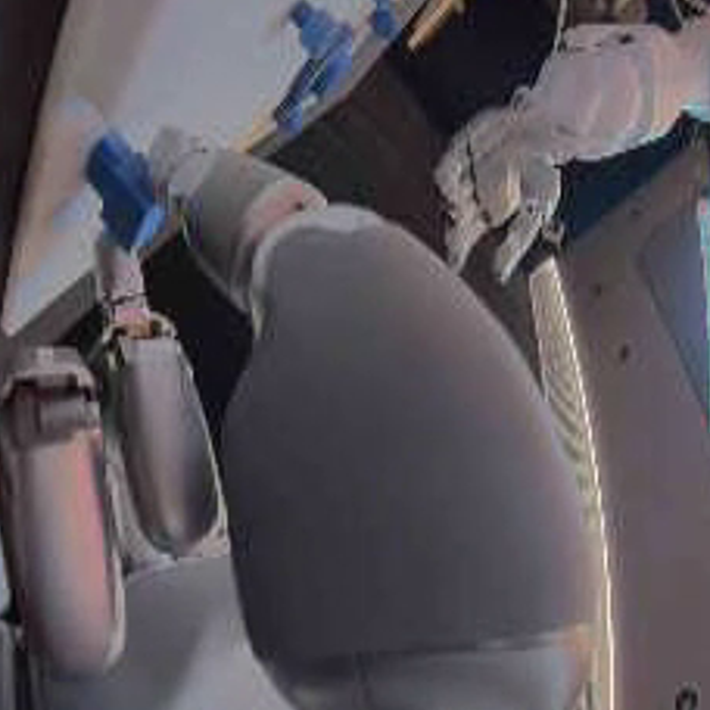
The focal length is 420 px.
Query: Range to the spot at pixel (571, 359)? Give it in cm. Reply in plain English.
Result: The camera is separated from the spot at pixel (571, 359) by 233.8 cm.
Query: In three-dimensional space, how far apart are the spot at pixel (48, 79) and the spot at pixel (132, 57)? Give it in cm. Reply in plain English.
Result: A straight line from the spot at pixel (48, 79) to the spot at pixel (132, 57) would be 2.4 cm long.
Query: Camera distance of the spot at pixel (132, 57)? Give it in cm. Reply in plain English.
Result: The spot at pixel (132, 57) is at a depth of 6.4 cm.
